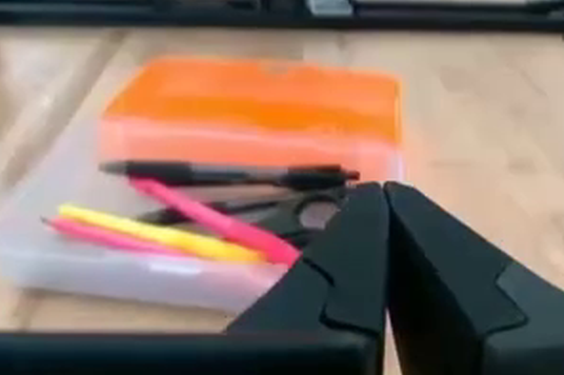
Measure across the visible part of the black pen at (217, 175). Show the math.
Real span ≈ 15.7 cm
Opposite edges: (105, 173), (357, 178)
Apparent span = √((357 - 105)² + (178 - 173)²) = 252 px
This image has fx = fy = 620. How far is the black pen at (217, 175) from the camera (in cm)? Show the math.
Depth = focal length × real span / apparent span = 620 × 15.7 / 252 = 38.6 cm
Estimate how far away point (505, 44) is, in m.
0.707
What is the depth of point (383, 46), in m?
0.688
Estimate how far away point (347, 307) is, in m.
0.063
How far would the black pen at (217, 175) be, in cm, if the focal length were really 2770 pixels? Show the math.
Depth = focal length × real span / apparent span = 2770 × 15.7 / 252 = 172.6 cm
